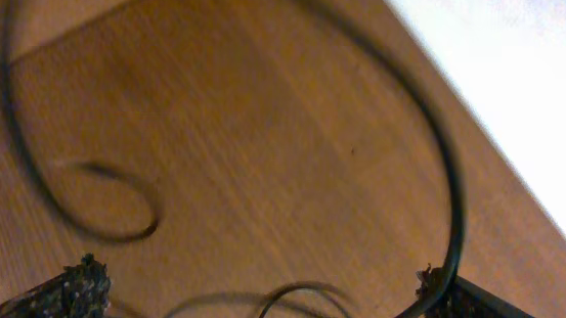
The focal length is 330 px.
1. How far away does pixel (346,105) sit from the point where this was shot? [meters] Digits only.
0.321
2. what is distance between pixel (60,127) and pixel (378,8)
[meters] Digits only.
0.319
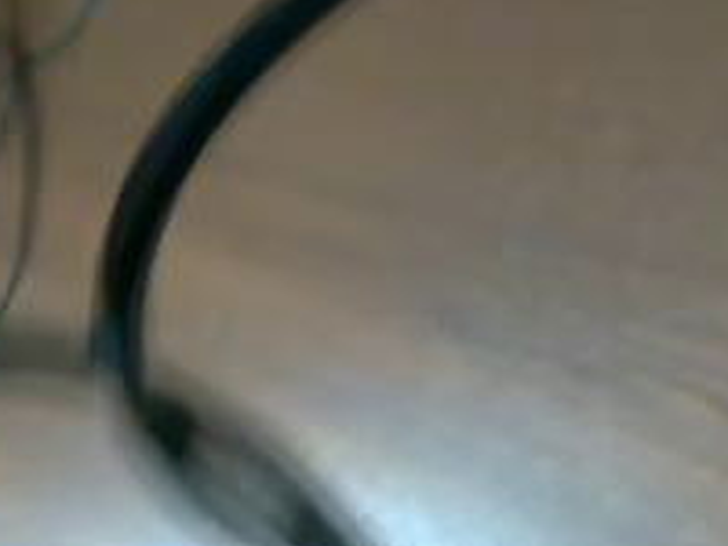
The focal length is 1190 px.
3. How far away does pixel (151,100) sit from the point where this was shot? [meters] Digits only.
0.572
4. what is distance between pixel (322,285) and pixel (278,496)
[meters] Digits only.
0.089
